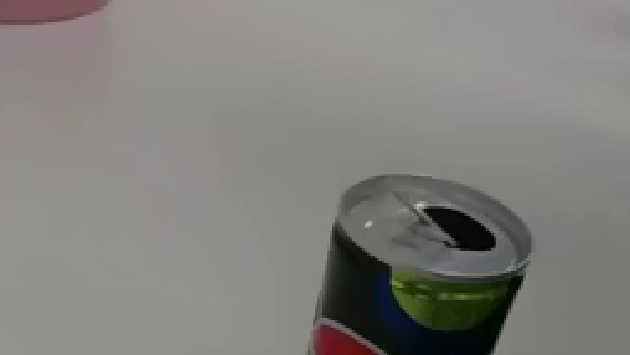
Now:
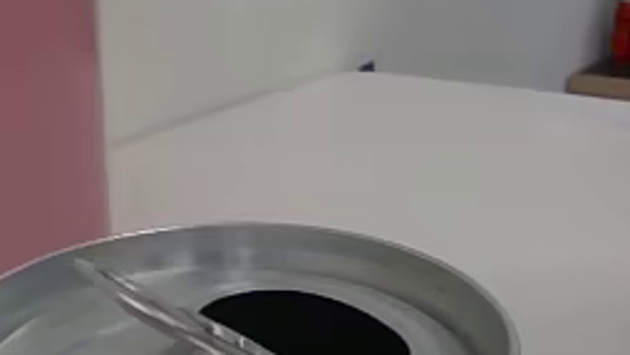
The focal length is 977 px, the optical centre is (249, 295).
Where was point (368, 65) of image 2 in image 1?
out of view
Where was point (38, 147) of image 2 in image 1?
out of view
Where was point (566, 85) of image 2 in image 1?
out of view
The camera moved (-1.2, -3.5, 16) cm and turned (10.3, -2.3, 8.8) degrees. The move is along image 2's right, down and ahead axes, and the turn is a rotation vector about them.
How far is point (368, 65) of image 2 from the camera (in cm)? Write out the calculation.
In image 1: out of view, so can't triangulate
Depth: about 100.5 cm
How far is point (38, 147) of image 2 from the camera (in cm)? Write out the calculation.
In image 1: out of view, so can't triangulate
Depth: about 47.3 cm
